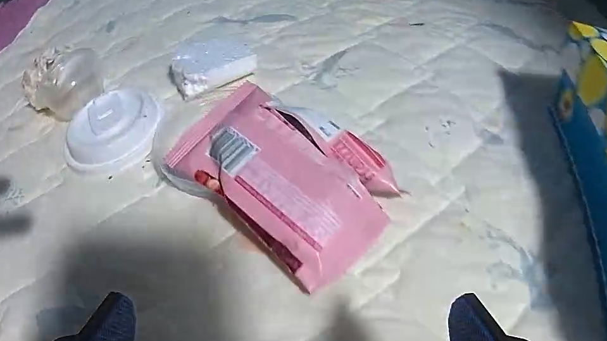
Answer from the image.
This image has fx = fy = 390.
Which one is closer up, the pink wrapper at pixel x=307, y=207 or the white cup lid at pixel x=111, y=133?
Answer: pink wrapper
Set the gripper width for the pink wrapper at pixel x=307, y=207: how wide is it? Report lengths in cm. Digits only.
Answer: 5.6
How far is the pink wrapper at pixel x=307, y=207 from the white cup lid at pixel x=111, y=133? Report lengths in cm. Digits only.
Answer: 16.6
